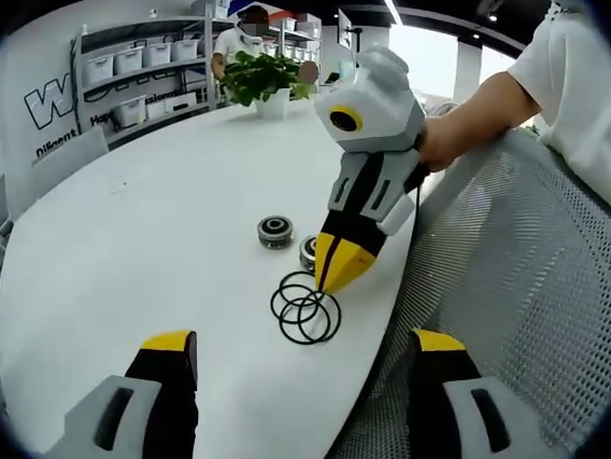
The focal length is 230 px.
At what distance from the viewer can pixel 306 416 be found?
0.403 feet

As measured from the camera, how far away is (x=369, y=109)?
0.141m

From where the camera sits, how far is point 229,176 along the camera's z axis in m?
0.412

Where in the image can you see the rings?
[307,307]

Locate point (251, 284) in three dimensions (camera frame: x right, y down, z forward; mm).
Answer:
(-55, 55, 219)

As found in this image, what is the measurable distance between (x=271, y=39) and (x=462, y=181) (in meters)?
3.865

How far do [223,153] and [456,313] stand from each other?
1.824ft

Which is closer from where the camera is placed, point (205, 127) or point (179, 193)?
point (179, 193)

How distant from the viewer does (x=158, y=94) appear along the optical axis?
1.950 m

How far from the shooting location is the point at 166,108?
187.0cm

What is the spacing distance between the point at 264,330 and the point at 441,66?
5.987 meters

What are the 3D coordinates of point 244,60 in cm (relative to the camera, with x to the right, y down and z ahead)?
(-24.9, -67.7, 71.0)

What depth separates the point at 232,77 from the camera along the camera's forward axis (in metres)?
0.702

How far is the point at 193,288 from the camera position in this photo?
0.692 ft

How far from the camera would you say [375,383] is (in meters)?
0.148

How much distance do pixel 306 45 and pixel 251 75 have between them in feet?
13.782

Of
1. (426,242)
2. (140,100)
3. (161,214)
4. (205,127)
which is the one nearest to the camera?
(426,242)

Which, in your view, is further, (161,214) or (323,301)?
(161,214)
